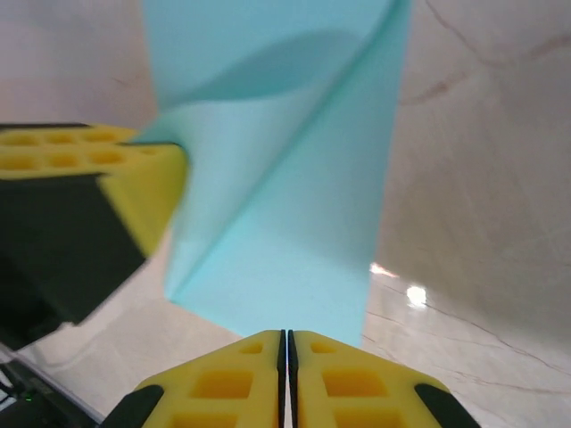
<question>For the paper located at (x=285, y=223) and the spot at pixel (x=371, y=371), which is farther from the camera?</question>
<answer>The paper located at (x=285, y=223)</answer>
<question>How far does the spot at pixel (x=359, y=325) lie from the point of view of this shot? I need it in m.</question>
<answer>0.119m</answer>
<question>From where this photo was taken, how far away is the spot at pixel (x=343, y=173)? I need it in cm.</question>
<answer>10.5cm</answer>
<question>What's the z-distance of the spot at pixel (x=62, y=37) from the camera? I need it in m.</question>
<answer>0.167m</answer>
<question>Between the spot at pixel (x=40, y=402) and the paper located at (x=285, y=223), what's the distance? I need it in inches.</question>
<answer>16.3in</answer>
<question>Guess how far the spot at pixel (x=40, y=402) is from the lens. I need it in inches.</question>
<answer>14.7in</answer>
